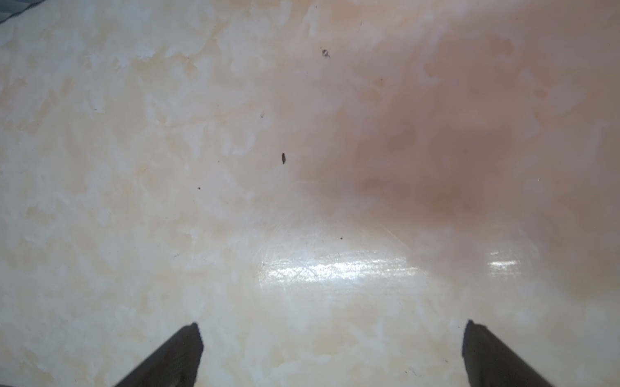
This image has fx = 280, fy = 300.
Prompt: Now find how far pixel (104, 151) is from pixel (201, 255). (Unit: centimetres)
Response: roughly 10.5 centimetres

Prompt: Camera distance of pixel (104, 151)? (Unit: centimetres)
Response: roughly 21.5 centimetres

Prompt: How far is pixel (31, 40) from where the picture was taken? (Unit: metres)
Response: roughly 0.225 metres

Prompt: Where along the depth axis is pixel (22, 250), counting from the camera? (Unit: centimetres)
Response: roughly 27.4 centimetres

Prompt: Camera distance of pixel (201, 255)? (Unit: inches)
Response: roughly 7.8 inches

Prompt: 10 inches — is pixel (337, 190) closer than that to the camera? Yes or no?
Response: yes

